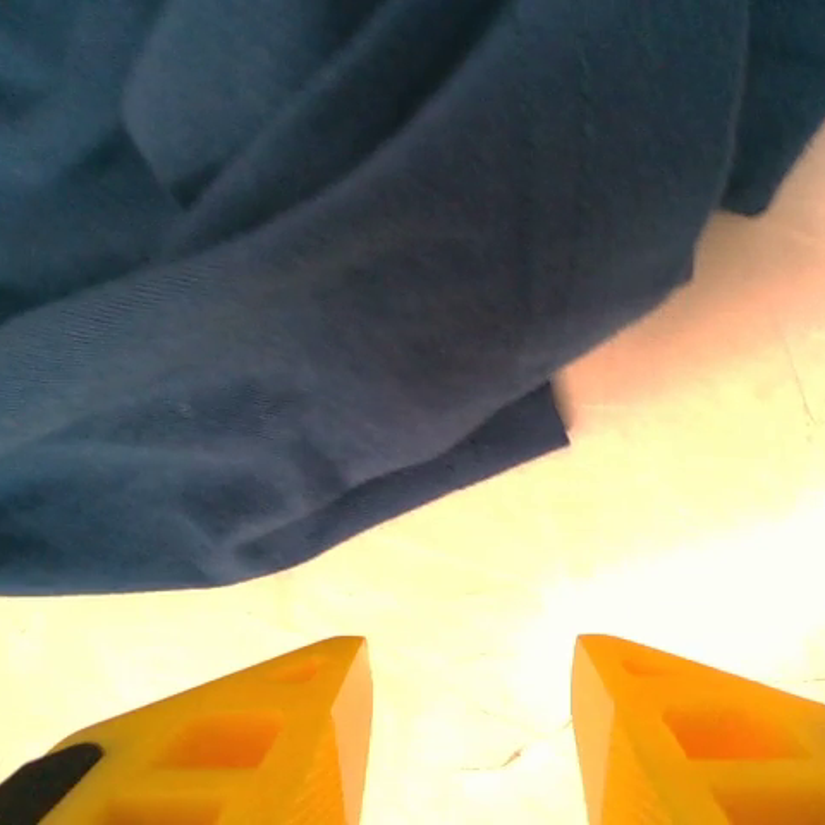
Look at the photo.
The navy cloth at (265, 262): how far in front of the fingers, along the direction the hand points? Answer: 5.4 cm
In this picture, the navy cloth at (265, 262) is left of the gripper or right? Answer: Left
